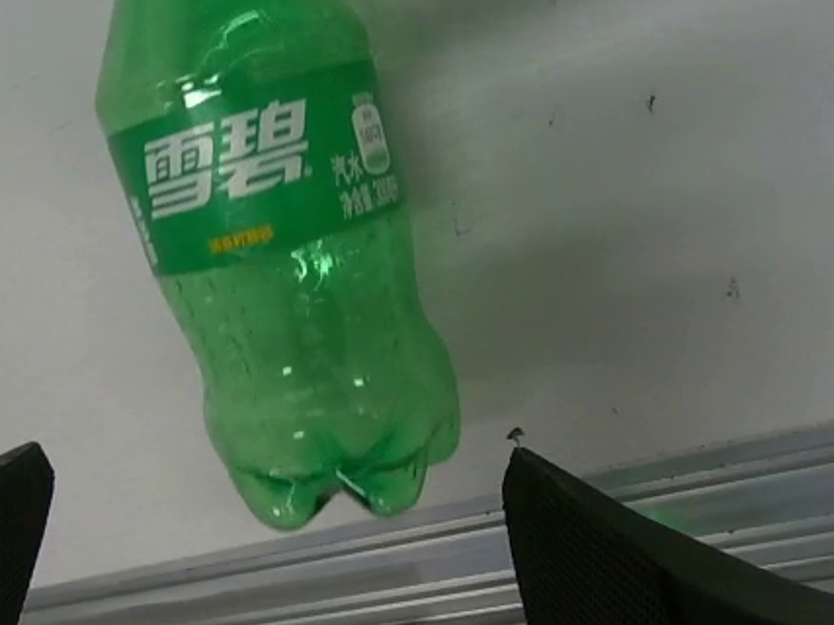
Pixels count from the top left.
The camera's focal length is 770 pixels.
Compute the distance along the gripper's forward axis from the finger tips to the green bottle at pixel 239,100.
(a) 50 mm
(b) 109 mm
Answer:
(a) 50 mm
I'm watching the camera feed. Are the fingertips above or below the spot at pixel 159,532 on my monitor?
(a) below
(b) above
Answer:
(b) above
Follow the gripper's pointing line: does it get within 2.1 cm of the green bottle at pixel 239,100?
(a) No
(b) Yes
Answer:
(a) No
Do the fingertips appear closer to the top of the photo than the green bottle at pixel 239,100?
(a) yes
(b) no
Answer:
(b) no
